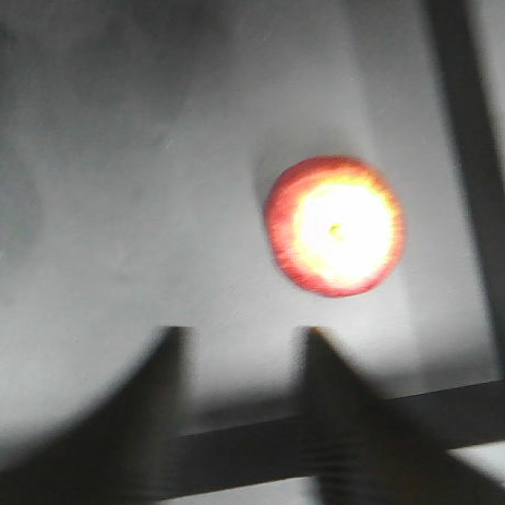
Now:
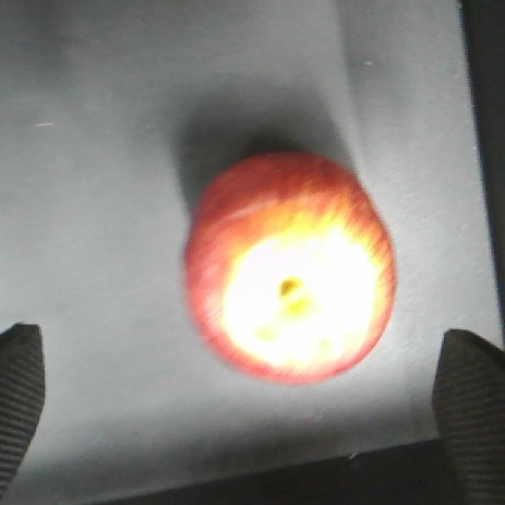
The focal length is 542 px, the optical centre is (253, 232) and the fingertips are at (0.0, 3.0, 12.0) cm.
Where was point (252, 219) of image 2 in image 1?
[312, 181]
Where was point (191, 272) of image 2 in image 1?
[272, 216]
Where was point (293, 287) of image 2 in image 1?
[337, 229]
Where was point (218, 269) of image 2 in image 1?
[291, 210]
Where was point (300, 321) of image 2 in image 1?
[343, 248]
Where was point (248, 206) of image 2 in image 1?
[308, 175]
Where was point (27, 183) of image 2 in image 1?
[154, 184]
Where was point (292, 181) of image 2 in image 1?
[336, 162]
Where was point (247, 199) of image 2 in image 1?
[308, 171]
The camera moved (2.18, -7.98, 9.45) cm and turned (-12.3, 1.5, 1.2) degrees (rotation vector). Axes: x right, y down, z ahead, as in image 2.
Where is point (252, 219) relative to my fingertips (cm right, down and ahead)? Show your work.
Same point in image 1: (312, 181)
Lens distortion: small
Corrected for the turn = (312, 181) rotated by (12.3, -1.5, -1.2) degrees = (298, 58)
Parallax in y = 58 − 219 = -161 px
Pixels from centre = 58 − 232 = -174 px
Depth = (focal length × move down − pixels from centre × move ahead) / parallax = (542 × (-7.98) − (-174) × 9.45) / (-161) = (-4325.16 − (-1644.3)) / (-161) = -2680.86 / (-161) = 16.7 cm
Right of the camera = (x − centre x) × depth / focal length = (252 − 253) × 16.7 / 542 = 0.0 cm
Down from the camera = (y − centre y) × depth / focal length = (219 − 232) × 16.7 / 542 = -0.4 cm
Offset = (right, down, depth) − fingertips = (0.0, -0.4, 16.7) − (0.0, 3.0, 12.0) = (0.0, -3.4, 4.7) cm
Is that point where the fingertips would close? no
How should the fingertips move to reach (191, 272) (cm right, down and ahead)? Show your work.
Same point in image 1: (272, 216)
Lens distortion: small
Corrected for the turn = (272, 216) rotated by (12.3, -1.5, -1.2) degrees = (257, 97)
Parallax in y = 97 − 272 = -175 px
Pixels from centre = 97 − 232 = -135 px
Depth = (focal length × move down − pixels from centre × move ahead) / parallax = (542 × (-7.98) − (-135) × 9.45) / (-175) = (-4325.16 − (-1275.75)) / (-175) = -3049.41 / (-175) = 17.4 cm
Right of the camera = (x − centre x) × depth / focal length = (191 − 253) × 17.4 / 542 = -2.0 cm
Down from the camera = (y − centre y) × depth / focal length = (272 − 232) × 17.4 / 542 = 1.3 cm
Offset = (right, down, depth) − fingertips = (-2.0, 1.3, 17.4) − (0.0, 3.0, 12.0) = (-2.0, -1.7, 5.4) cm
Is that point where the fingertips would close? no
